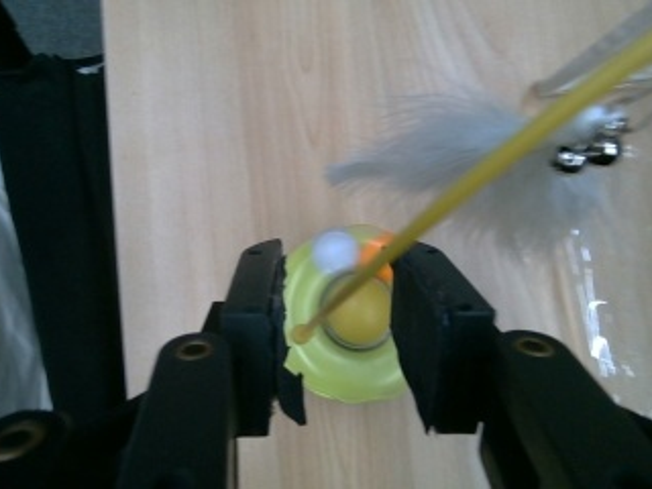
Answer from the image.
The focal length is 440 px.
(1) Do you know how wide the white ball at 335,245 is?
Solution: 2.2 cm
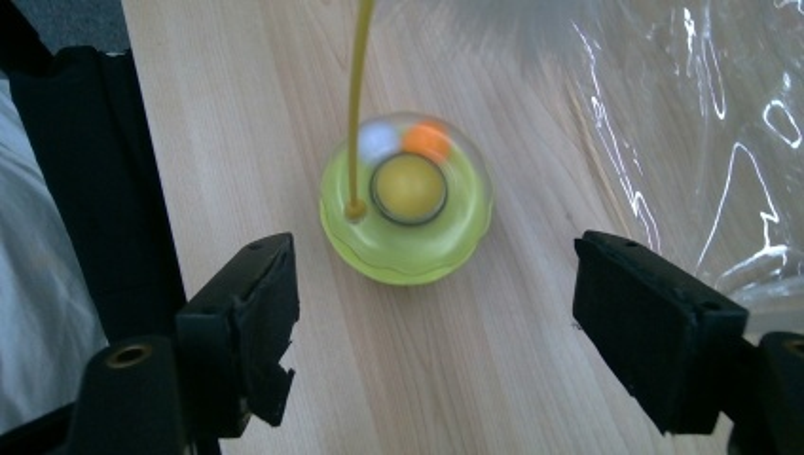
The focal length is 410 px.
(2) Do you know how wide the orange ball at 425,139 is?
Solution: 2.2 cm
